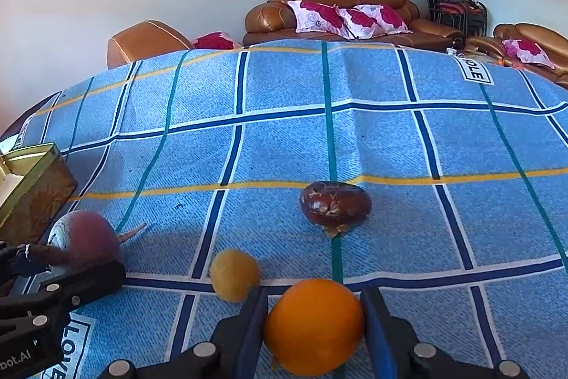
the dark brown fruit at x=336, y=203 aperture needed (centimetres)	3.7
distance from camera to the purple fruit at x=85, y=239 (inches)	4.7
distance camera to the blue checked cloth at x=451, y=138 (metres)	0.207
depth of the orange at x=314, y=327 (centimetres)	9.0
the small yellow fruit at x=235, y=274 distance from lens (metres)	0.132
